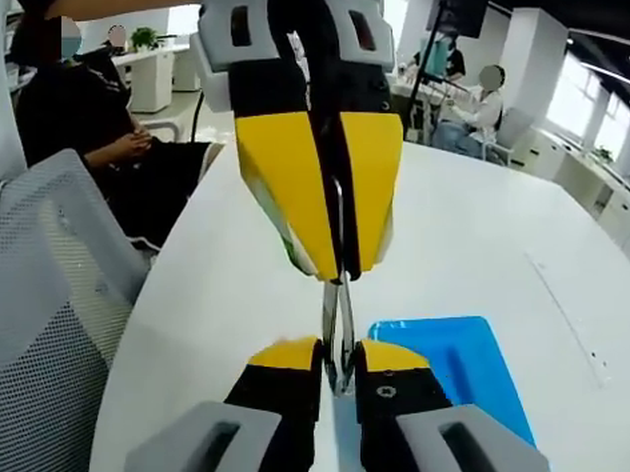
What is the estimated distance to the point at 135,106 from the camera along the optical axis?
8.587 feet

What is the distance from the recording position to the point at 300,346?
9.7cm

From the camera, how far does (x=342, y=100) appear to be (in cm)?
7.8

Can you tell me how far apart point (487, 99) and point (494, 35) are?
2.713 meters

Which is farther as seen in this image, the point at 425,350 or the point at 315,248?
the point at 425,350

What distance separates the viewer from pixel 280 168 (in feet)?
0.235

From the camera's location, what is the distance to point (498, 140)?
6.321 feet

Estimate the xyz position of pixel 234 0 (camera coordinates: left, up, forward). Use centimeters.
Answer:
(3.3, 8.7, 7.5)

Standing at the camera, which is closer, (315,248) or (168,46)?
(315,248)

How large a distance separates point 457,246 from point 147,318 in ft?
1.386

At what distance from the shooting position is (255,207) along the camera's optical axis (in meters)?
0.397

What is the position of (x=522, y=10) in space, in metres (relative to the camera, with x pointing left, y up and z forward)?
(-2.947, 3.250, 2.207)

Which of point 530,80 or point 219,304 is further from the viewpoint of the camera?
point 530,80

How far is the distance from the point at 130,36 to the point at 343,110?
3.986 m

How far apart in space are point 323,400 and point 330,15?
0.837 feet

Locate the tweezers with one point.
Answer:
(337, 334)

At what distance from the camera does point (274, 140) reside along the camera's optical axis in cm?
7.2

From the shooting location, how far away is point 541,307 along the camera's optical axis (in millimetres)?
310
